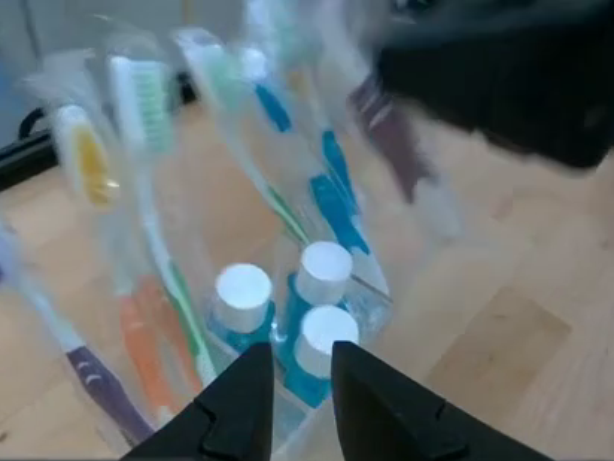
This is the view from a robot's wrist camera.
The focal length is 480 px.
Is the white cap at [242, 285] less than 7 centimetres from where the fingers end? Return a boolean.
false

